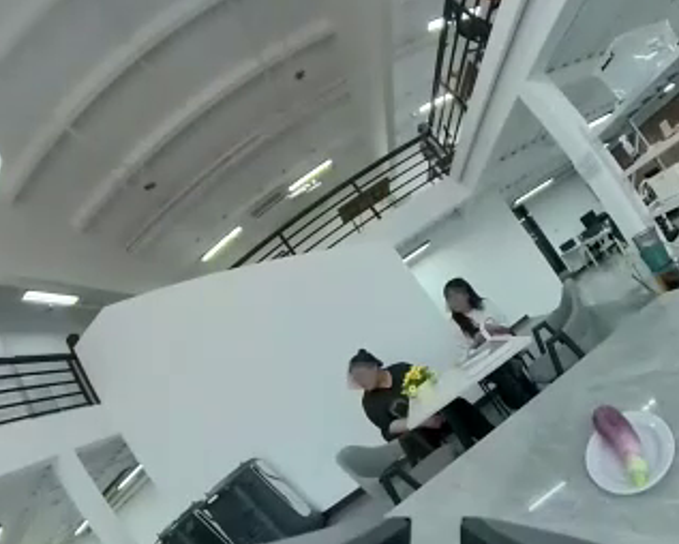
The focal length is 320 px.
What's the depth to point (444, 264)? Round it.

594cm

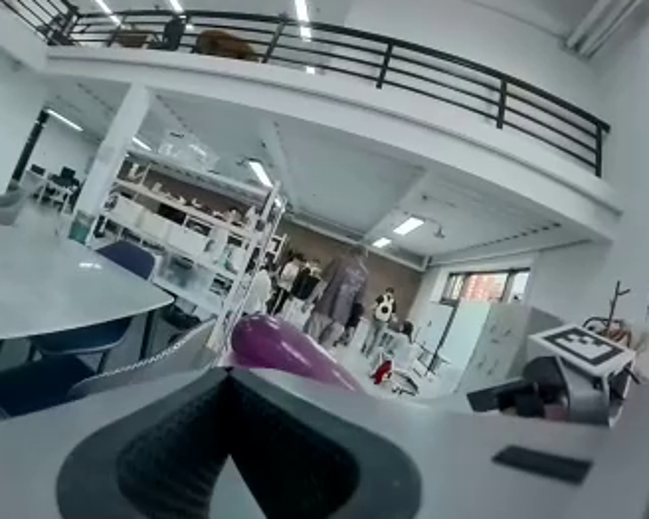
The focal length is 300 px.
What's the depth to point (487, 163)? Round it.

277cm

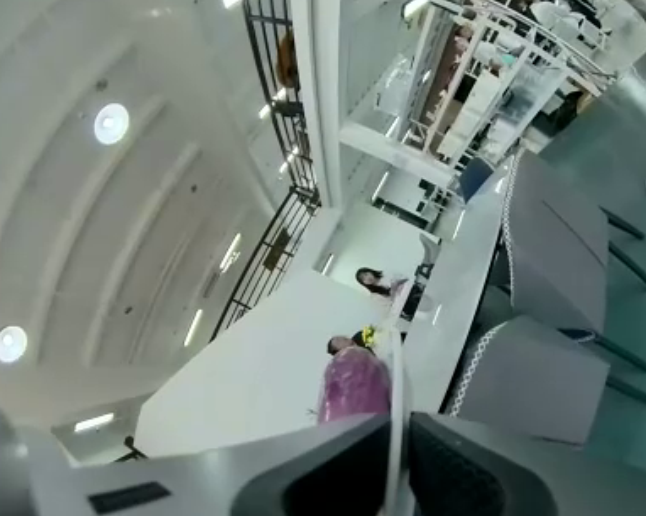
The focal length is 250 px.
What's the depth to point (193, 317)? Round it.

850cm

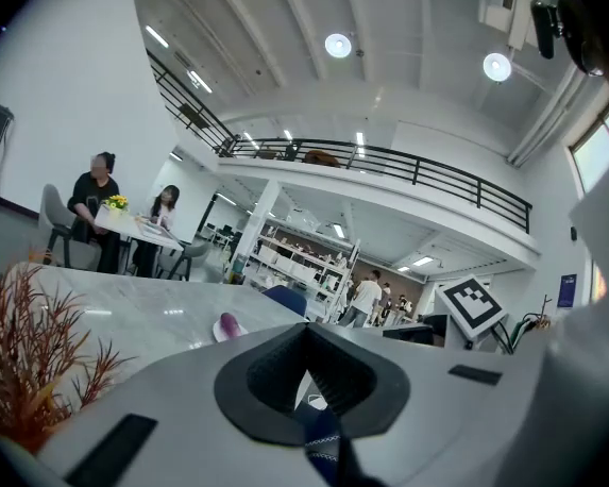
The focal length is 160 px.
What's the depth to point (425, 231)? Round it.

327cm

